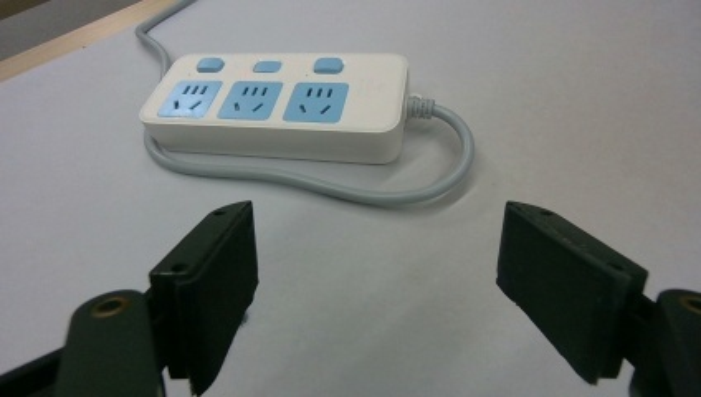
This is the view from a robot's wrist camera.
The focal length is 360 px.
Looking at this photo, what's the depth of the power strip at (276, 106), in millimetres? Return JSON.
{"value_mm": 215}
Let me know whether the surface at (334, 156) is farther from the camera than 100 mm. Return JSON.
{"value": true}
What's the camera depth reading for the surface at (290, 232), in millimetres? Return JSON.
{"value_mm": 200}
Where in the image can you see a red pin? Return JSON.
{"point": null}
